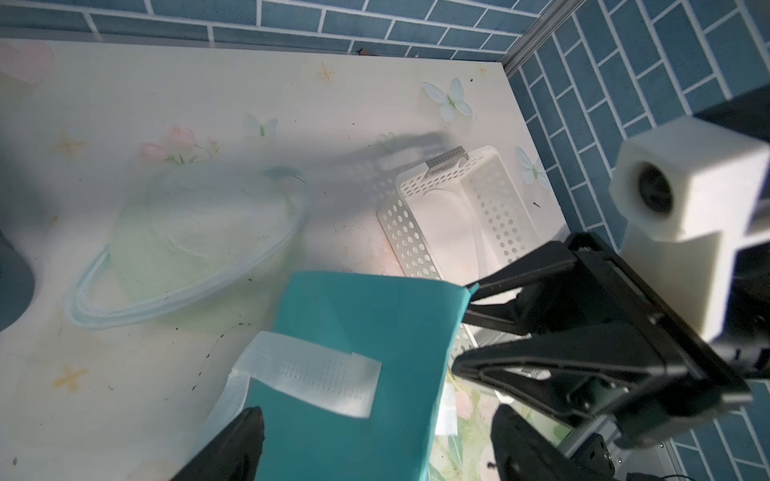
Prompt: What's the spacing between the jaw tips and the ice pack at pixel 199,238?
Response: 299 mm

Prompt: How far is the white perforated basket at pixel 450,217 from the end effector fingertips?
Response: 408 mm

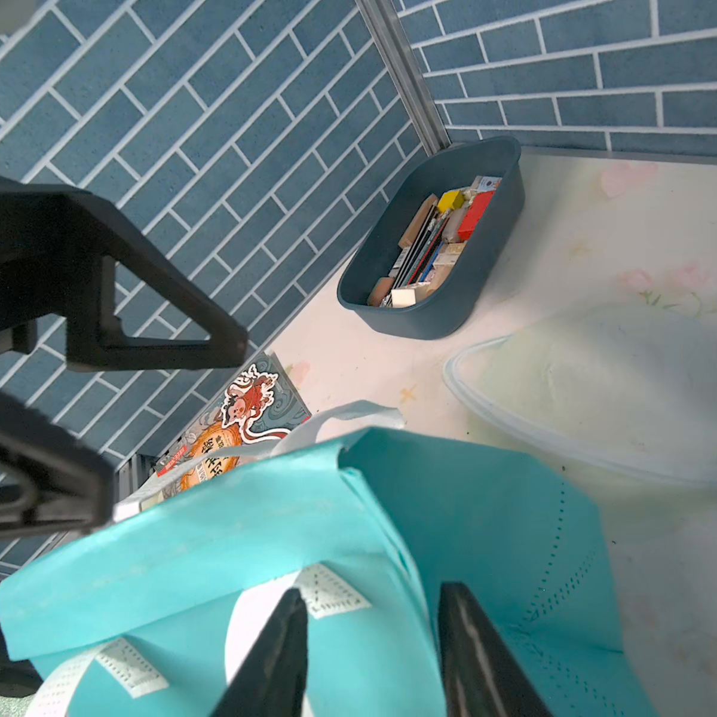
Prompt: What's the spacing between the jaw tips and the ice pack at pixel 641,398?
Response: 293 mm

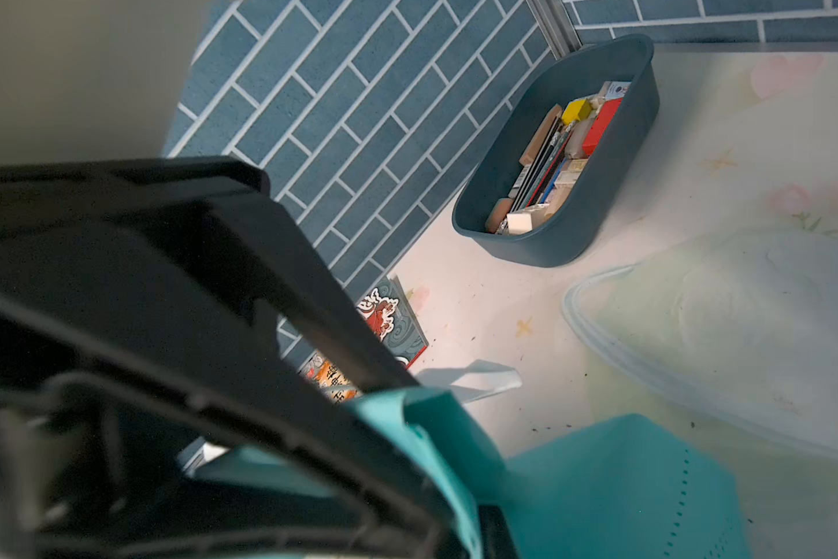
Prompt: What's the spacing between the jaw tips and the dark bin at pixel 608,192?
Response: 355 mm

